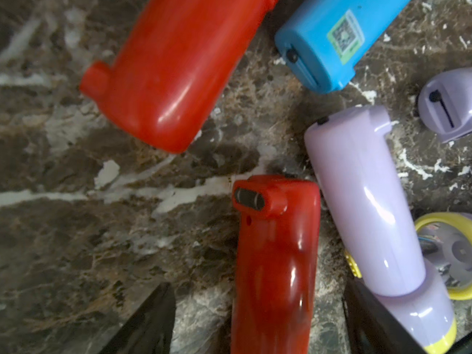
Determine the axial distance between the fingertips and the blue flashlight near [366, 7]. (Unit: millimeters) Around 58 mm.
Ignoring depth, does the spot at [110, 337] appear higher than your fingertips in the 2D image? No.
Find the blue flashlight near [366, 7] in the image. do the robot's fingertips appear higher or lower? Lower.
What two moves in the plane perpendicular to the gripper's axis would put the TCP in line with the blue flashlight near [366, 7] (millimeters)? 46 mm to the right; 95 mm up.
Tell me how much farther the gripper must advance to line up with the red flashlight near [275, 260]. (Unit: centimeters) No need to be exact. Around 1 cm.
